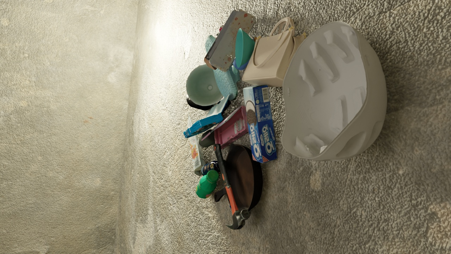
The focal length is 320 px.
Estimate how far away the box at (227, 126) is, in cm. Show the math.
Edges: (199, 144), (245, 109)
Physical span ≈ 21.0 cm
Span in pixels = √((245 - 199)² + (144 - 109)²) = 58 px
Distance = focal length × physical span / span in pixels = 320 × 21.0 / 58 = 115.9 cm
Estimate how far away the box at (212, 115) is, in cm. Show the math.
Edges: (184, 135), (231, 95)
Physical span ≈ 23.7 cm
Span in pixels = √((231 - 184)² + (135 - 95)²) = 62 px
Distance = focal length × physical span / span in pixels = 320 × 23.7 / 62 = 122.3 cm
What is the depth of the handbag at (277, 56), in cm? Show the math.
Edges: (289, 17), (256, 85)
Physical span ≈ 21.7 cm
Span in pixels = √((289 - 256)² + (85 - 17)²) = 76 px
Distance = focal length × physical span / span in pixels = 320 × 21.7 / 76 = 91.4 cm
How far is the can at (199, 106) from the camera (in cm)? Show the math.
Edges: (186, 99), (212, 106)
Physical span ≈ 12.0 cm
Span in pixels = √((212 - 186)² + (106 - 99)²) = 27 px
Distance = focal length × physical span / span in pixels = 320 × 12.0 / 27 = 142.2 cm
